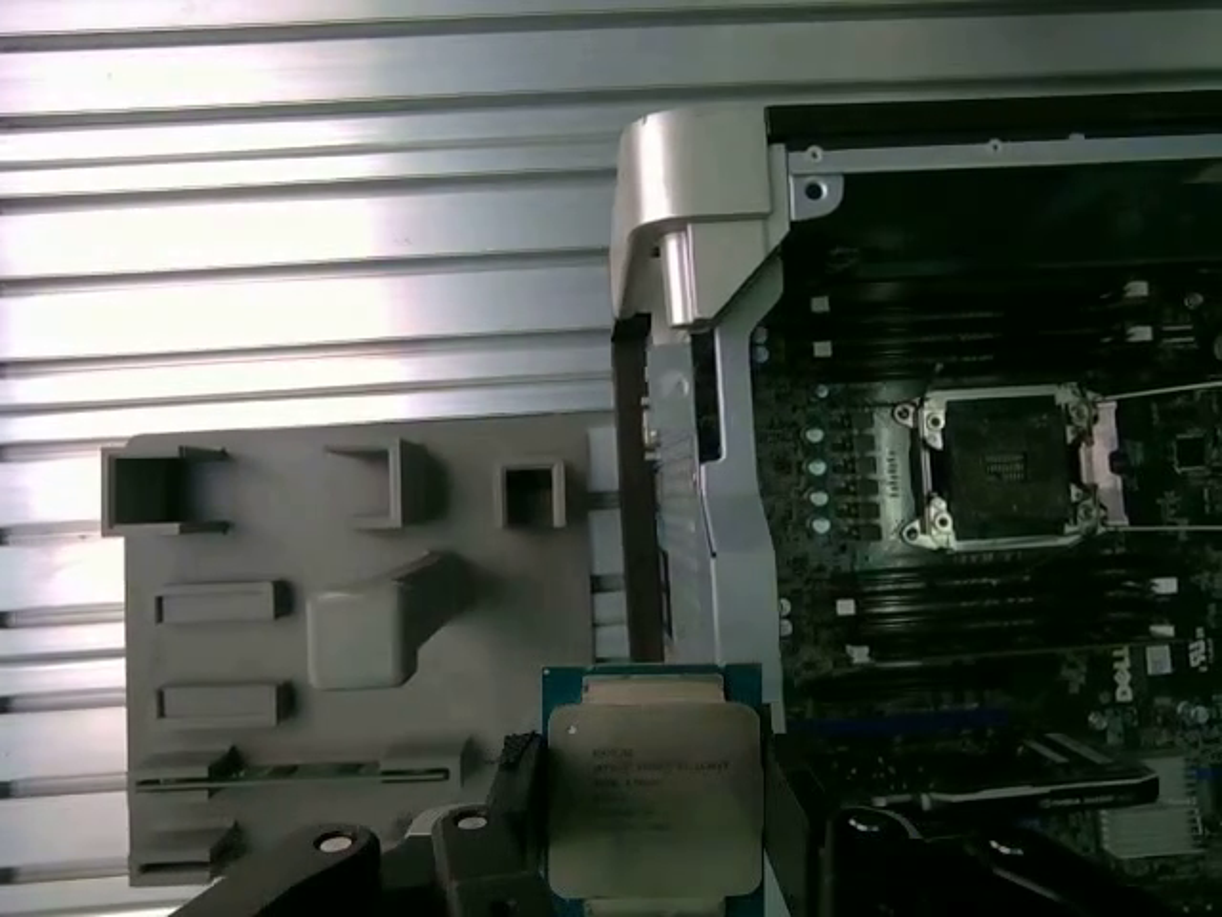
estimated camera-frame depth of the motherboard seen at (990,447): 35 cm
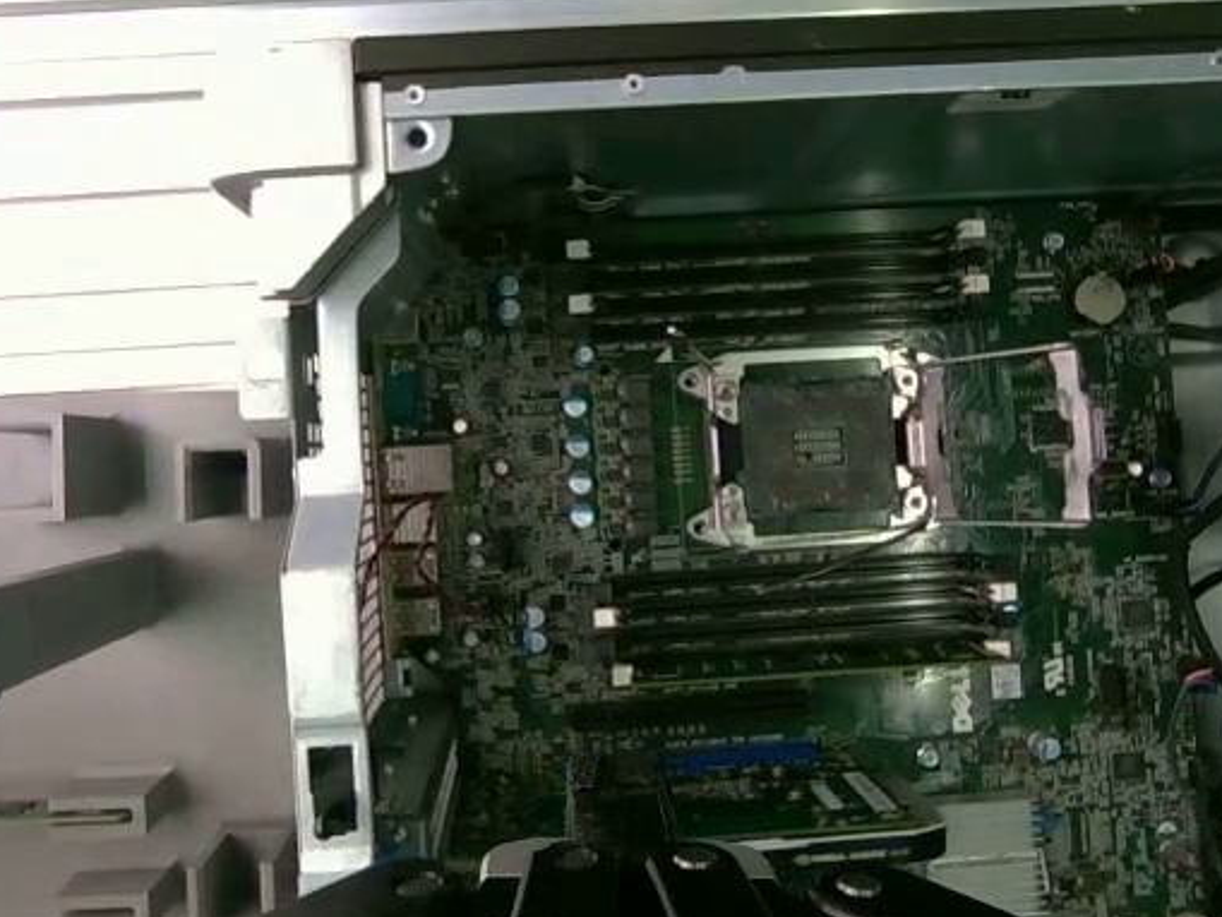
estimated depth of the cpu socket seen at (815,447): 36 cm
